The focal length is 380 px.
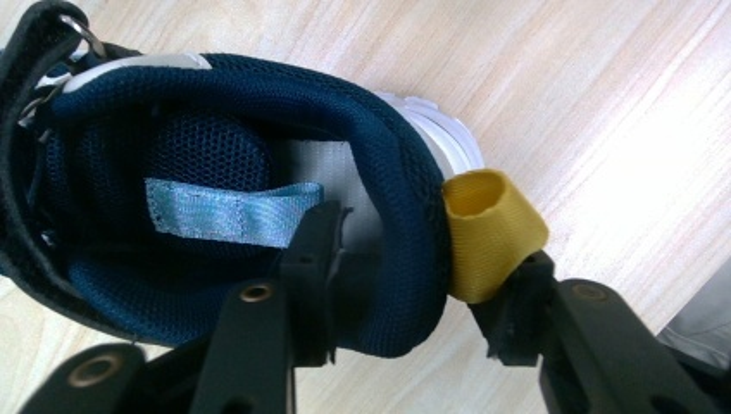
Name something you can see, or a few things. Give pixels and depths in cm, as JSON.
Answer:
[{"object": "light blue strap", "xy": [230, 211], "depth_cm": 11.4}]

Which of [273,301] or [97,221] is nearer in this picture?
[273,301]

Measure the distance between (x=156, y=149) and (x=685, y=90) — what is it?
0.712 feet

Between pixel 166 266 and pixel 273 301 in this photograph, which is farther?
pixel 166 266

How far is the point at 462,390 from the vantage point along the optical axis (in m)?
0.18

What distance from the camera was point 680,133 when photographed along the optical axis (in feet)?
0.56

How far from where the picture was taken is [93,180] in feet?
0.35

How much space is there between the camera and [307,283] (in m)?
0.07

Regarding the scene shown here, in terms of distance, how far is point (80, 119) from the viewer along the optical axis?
9.9cm

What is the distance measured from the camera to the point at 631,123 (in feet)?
0.55

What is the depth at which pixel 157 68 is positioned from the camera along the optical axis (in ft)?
0.31

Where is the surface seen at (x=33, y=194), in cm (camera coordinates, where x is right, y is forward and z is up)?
(-9.2, 10.3, 0.4)

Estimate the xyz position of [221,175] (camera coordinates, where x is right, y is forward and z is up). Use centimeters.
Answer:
(-4.3, 11.1, 1.0)

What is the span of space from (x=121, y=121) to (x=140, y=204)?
0.084 ft

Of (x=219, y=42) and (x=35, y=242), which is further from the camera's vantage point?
(x=219, y=42)

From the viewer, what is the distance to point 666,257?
178mm

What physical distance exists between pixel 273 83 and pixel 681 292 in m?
0.21

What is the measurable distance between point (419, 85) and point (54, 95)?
127mm
